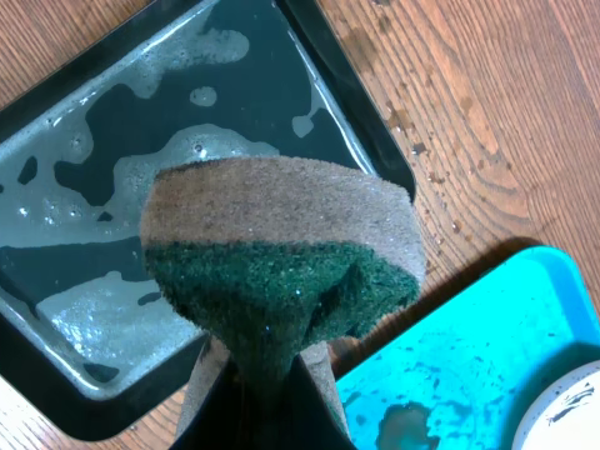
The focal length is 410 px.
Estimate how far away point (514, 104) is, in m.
0.312
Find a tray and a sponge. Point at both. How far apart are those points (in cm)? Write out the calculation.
Tray: pixel (440, 394), depth: about 34.6 cm
Sponge: pixel (284, 258), depth: about 7.2 cm
Difference in the image plane: about 20.3 cm
Depth difference = 34.6 - 7.2 = 27.4 cm
Total distance = sqrt(difference in the image plane^2 + depth difference^2) = sqrt(20.3^2 + 27.4^2) = 34.1 cm
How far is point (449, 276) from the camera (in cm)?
33.0
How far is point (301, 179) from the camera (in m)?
0.078
